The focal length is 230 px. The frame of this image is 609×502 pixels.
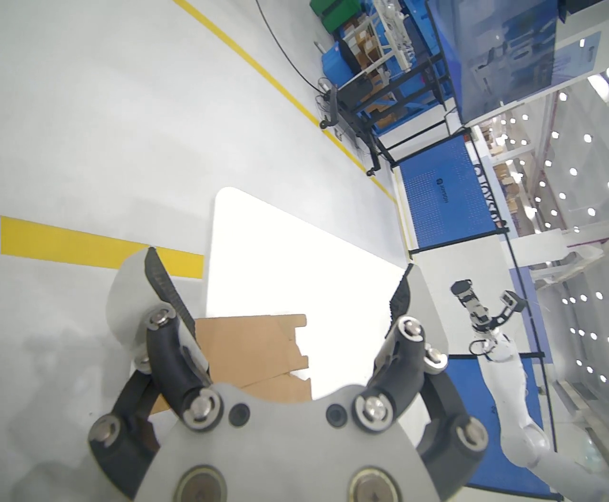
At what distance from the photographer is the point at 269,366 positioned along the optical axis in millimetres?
282

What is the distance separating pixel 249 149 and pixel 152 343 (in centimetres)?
138.3

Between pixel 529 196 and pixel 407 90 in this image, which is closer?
pixel 407 90

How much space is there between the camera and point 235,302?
0.281m

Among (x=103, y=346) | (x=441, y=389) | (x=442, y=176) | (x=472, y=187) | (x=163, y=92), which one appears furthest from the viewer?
(x=442, y=176)

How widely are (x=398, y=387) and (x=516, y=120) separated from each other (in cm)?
531.7

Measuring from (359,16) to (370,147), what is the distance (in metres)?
2.143

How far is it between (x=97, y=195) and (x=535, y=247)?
4269 mm

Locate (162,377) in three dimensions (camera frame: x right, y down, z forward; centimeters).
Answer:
(-3.8, 3.6, 6.5)

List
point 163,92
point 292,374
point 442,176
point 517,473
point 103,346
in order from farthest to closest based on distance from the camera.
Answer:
point 442,176, point 517,473, point 163,92, point 103,346, point 292,374

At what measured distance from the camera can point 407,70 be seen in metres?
2.045

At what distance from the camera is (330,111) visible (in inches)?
81.13

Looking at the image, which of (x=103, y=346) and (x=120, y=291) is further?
(x=103, y=346)

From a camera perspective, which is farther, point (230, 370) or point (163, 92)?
point (163, 92)

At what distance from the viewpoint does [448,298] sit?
9.513 ft

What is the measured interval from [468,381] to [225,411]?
3.503 metres

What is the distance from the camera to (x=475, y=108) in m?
2.381

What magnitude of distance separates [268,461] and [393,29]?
3.115m

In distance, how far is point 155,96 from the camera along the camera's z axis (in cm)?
92.3

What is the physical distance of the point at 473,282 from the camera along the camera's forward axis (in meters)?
2.749

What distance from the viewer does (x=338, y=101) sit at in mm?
2106

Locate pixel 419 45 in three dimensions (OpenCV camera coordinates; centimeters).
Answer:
(130.8, -212.8, 214.6)

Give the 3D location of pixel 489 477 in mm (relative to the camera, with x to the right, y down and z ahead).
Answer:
(2198, 2467, 2190)
